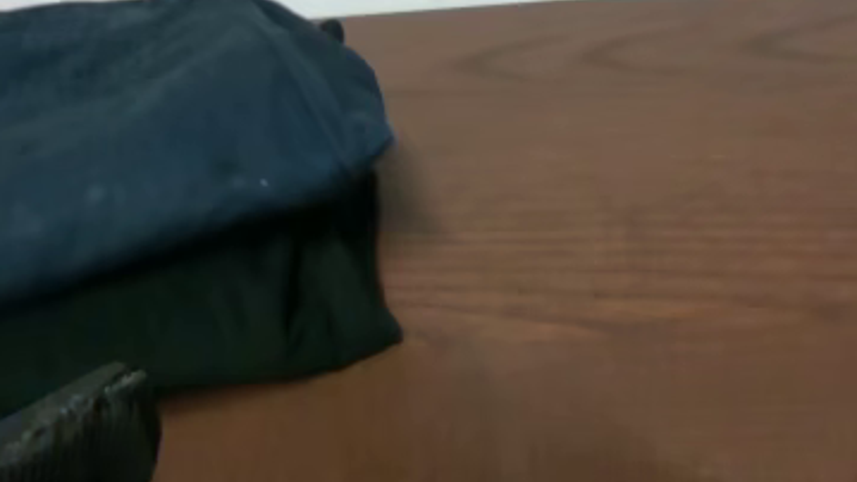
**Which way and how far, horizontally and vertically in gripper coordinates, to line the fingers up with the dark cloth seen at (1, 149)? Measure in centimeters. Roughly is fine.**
19 centimeters to the left, 6 centimeters down.

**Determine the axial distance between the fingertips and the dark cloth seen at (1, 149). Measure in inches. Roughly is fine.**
7 inches.

